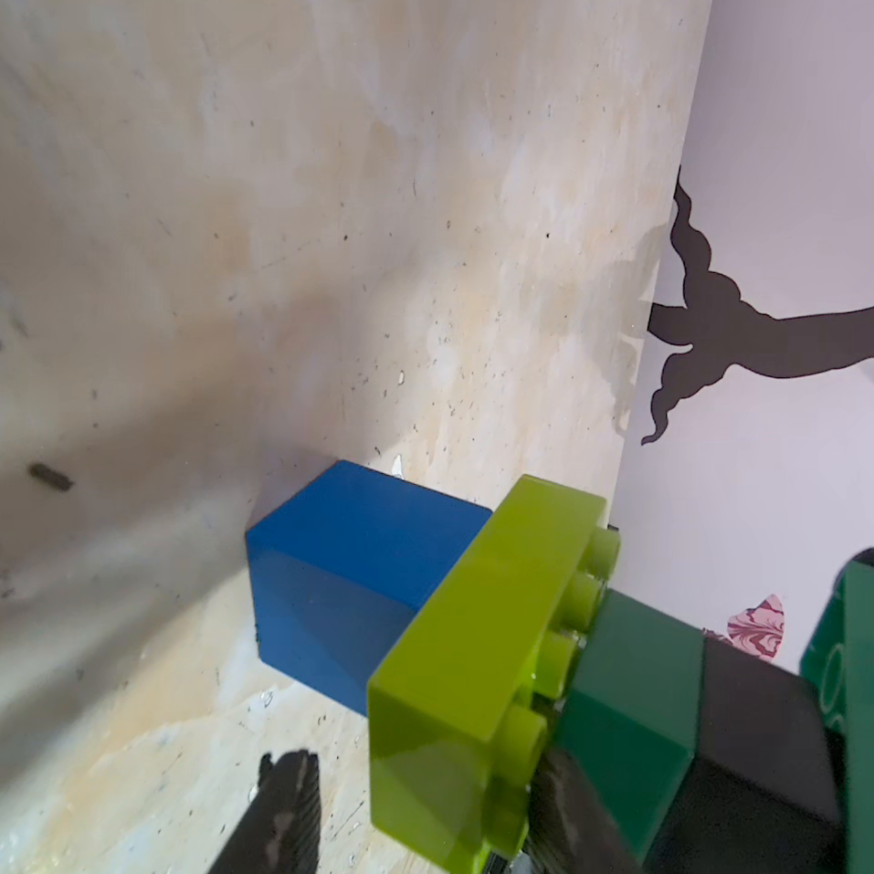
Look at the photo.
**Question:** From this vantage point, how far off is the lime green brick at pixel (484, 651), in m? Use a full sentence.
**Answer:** The distance between the lens and the lime green brick at pixel (484, 651) is 0.093 metres.

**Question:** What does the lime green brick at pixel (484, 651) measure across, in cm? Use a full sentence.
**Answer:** A gripper closing on the lime green brick at pixel (484, 651) needs an opening of about 2.7 centimetres.

